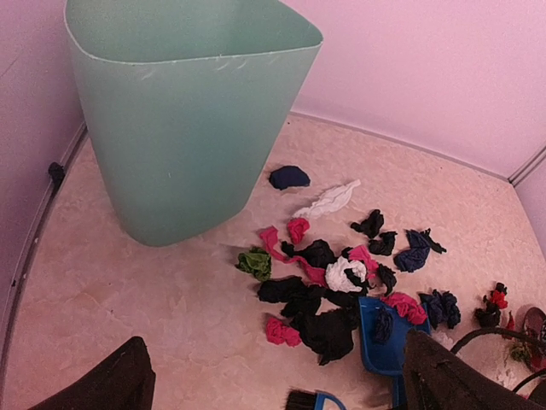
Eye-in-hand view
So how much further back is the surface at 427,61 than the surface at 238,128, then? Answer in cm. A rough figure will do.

27 cm

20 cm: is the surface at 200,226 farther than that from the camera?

yep

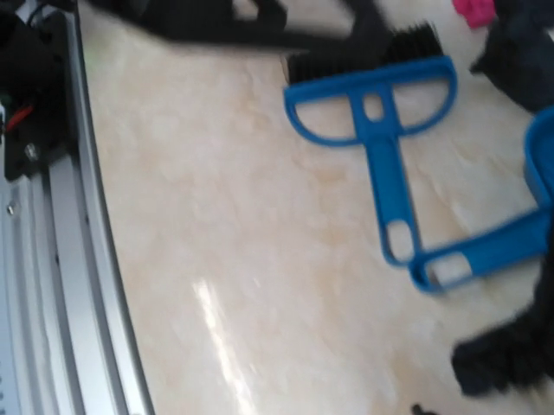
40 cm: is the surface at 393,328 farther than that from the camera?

nope

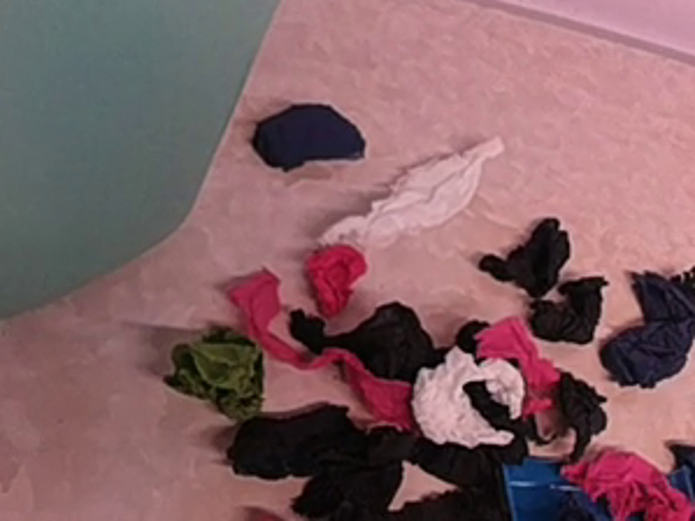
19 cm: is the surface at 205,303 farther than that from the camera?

yep

